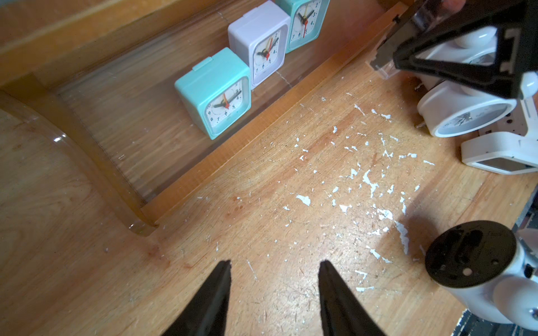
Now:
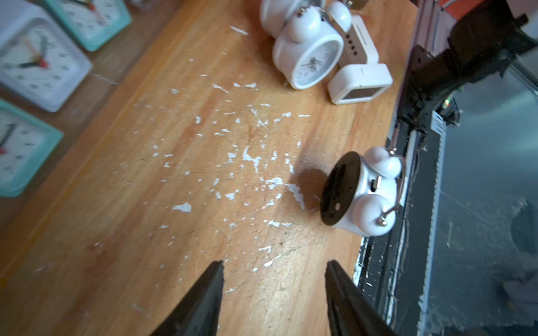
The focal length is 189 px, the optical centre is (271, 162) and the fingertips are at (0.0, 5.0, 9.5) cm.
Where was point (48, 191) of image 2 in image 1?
[230, 145]
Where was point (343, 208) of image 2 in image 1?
[480, 277]
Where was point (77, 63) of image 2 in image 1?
[276, 59]
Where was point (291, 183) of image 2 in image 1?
[400, 223]
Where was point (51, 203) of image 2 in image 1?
[231, 156]
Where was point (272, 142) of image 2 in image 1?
[392, 176]
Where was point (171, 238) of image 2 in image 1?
[288, 221]
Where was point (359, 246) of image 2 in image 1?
[455, 325]
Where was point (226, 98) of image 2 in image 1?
[362, 120]
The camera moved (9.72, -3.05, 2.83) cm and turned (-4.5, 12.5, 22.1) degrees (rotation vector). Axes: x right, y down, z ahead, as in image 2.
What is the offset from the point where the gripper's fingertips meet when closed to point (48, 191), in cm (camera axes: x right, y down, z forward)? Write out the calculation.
In image 1: (230, 145)
Lens distortion: small
With the camera's turn undone = (230, 145) rotated by (4.5, -12.5, -22.1) degrees = (178, 155)
Disparity in x = 178 - 48 = 130 px
Pixels from centre = 178 - 271 = -93 px
Depth = (focal length * move right - pixels from centre * move ahead) / disparity = (189 * 9.72 - (-93) * 2.83) / 130 = (1837.08 - (-263.19)) / 130 = 2100.27 / 130 = 16.2 cm
Right of the camera: about -19.3 cm
Down from the camera: about 2.3 cm
From the fingertips = (right, down, depth) - fingertips = (-19.3, 2.3, 16.2) - (0.0, 5.0, 9.5) = (-19.3, -2.7, 6.7) cm
Between the fingers? no
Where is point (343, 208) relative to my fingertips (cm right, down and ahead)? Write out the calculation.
In image 1: (480, 277)
Lens distortion: small
With the camera's turn undone = (480, 277) rotated by (4.5, -12.5, -22.1) degrees = (420, 178)
Disparity in x = 420 - 343 = 77 px
Pixels from centre = 420 - 271 = 149 px
Depth = (focal length * move right - pixels from centre * move ahead) / disparity = (189 * 9.72 - 149 * 2.83) / 77 = (1837.08 - 421.67) / 77 = 1415.41 / 77 = 18.4 cm
Right of the camera: about 7.0 cm
Down from the camera: about 4.2 cm
From the fingertips = (right, down, depth) - fingertips = (7.0, 4.2, 18.4) - (0.0, 5.0, 9.5) = (7.0, -0.8, 8.9) cm
Between the fingers? no
